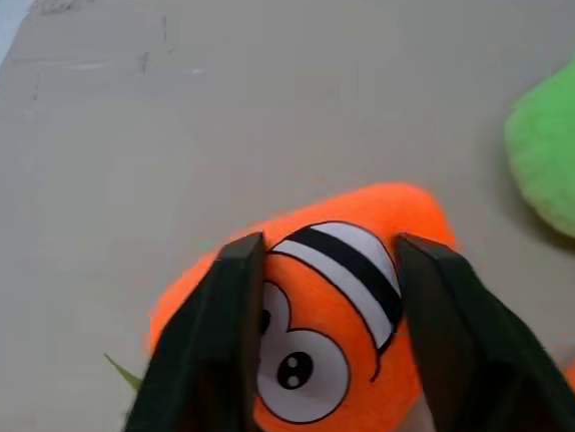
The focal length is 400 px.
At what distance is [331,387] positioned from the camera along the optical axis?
94 mm

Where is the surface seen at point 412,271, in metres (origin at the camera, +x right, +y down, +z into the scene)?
(0.029, 0.013, 0.093)

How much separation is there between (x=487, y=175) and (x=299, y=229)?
2.66 inches

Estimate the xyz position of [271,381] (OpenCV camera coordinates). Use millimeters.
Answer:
(-4, 40, 94)

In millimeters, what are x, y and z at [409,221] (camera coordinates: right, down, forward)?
(34, 1, 110)

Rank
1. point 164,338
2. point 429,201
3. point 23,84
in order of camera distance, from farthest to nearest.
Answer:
point 23,84
point 429,201
point 164,338

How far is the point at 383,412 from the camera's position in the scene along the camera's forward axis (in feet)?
0.314

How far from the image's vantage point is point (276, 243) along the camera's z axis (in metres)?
0.104

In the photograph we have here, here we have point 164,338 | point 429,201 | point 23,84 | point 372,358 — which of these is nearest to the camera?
point 164,338

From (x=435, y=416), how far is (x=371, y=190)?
2.46 inches

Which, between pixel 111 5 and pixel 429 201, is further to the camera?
pixel 111 5

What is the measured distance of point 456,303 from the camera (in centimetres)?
6.9

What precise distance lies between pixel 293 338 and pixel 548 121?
10.6 centimetres

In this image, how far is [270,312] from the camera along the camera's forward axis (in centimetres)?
9.6

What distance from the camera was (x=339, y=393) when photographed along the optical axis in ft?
0.309

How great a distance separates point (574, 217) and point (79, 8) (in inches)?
9.15

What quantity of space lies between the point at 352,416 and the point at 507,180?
0.291 ft

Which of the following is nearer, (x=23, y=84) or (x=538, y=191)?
(x=538, y=191)

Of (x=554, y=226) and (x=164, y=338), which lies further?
(x=554, y=226)

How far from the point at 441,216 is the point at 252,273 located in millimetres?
62

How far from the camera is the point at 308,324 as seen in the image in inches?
3.68

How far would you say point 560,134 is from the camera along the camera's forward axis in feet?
0.399

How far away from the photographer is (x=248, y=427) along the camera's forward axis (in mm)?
70
